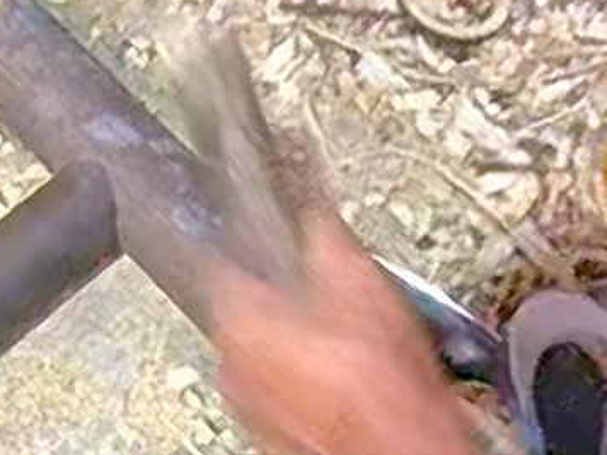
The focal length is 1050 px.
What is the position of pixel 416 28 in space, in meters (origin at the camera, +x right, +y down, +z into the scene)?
(0.071, -0.127, 0.696)

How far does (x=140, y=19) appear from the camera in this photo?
2.288 feet

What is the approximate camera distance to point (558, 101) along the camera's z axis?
0.677 metres

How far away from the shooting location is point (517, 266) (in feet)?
2.099

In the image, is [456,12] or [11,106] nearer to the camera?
[11,106]

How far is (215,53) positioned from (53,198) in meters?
0.200

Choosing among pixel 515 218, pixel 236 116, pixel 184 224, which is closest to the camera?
pixel 236 116

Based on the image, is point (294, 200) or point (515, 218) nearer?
point (294, 200)

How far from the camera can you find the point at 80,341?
61.4cm

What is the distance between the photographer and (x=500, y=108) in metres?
0.676

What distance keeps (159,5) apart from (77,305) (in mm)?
216

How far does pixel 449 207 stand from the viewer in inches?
25.78

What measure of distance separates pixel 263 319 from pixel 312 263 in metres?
0.031

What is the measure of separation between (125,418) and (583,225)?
0.295 m

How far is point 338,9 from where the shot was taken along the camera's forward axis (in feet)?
2.303

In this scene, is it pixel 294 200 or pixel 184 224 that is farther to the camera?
pixel 184 224

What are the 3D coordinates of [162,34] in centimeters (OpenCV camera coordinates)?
(-9.3, -12.6, 69.4)

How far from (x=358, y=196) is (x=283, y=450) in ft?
0.861

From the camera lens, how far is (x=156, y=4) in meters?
0.704

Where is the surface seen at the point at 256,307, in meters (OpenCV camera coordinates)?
(-0.019, 0.032, 0.412)

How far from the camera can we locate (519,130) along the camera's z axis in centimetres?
67.0

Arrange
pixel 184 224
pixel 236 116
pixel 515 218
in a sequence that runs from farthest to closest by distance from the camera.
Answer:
pixel 515 218, pixel 184 224, pixel 236 116

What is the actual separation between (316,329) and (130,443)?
22.6 cm
